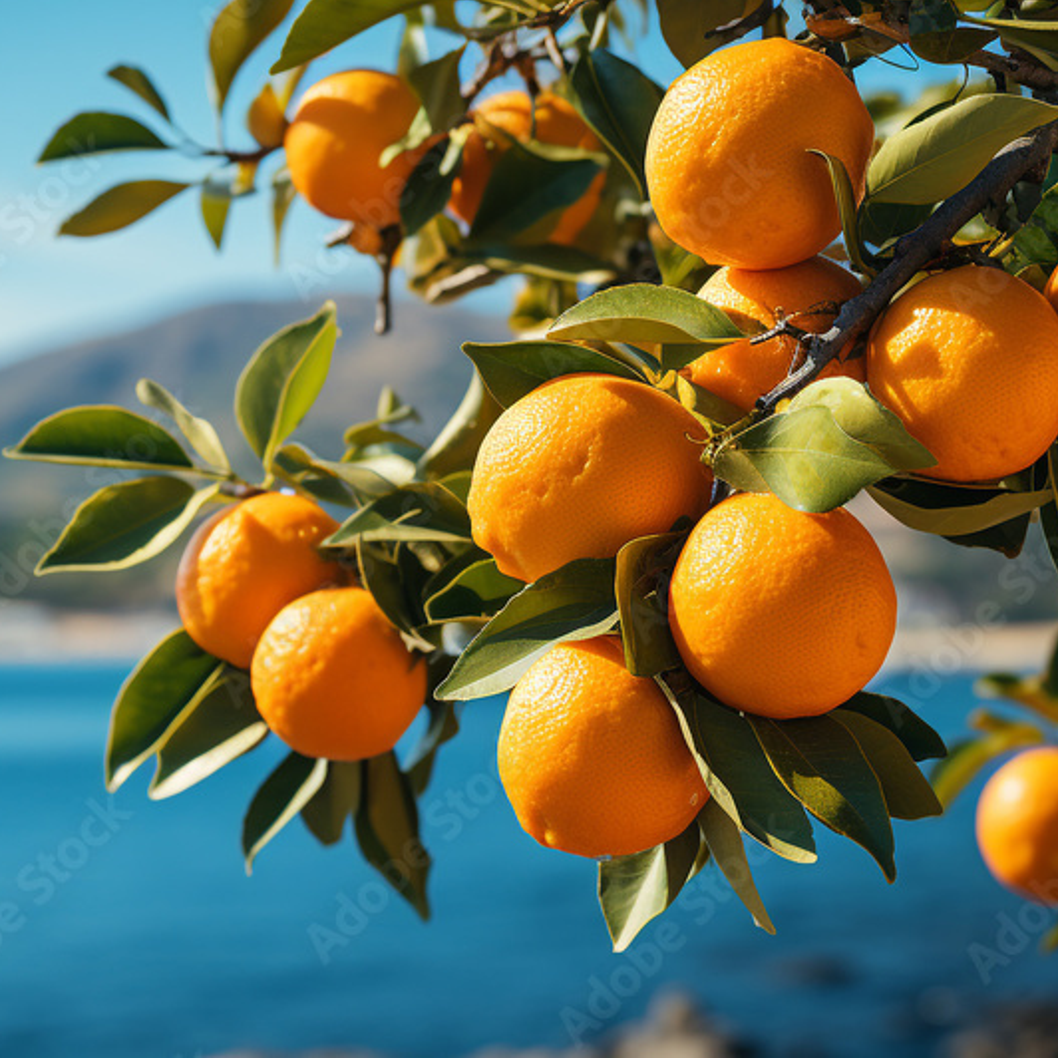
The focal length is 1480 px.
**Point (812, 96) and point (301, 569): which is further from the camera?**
Point (301, 569).

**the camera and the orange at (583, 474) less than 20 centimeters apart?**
No.

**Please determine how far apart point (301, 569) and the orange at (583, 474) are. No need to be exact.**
22 centimeters.

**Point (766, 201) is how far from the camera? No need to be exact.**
44 centimeters.

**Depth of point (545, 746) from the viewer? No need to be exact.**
42 centimeters.

